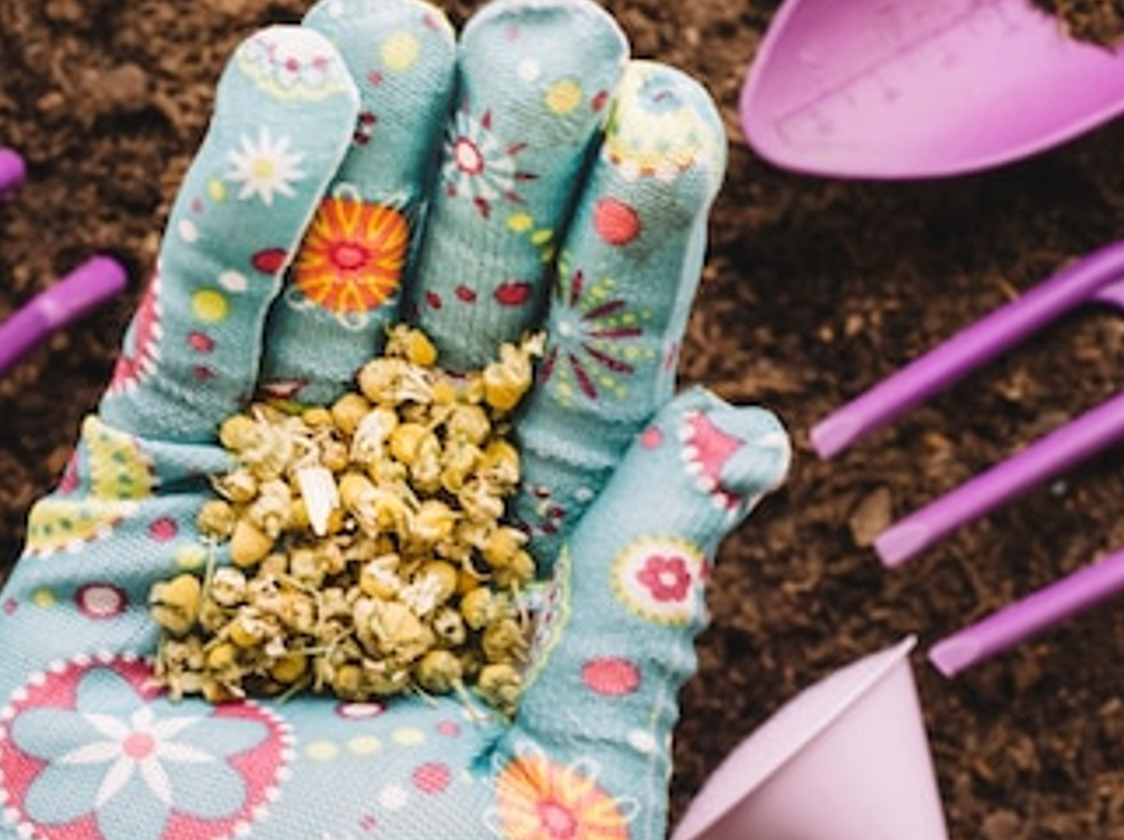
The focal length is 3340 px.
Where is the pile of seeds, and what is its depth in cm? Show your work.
Location: (362, 544)
Endpoints: (176, 694), (537, 348)
Apparent size = sqrt((537 - 176)**2 + (694 - 348)**2) = 500 px
Real size ~ 8.5 cm
Distance from the camera = focal length * real size / apparent size = 3340 * 8.5 / 500 = 56.8 cm
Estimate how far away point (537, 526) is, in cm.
57.6
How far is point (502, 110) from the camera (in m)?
0.55
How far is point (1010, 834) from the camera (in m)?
0.67
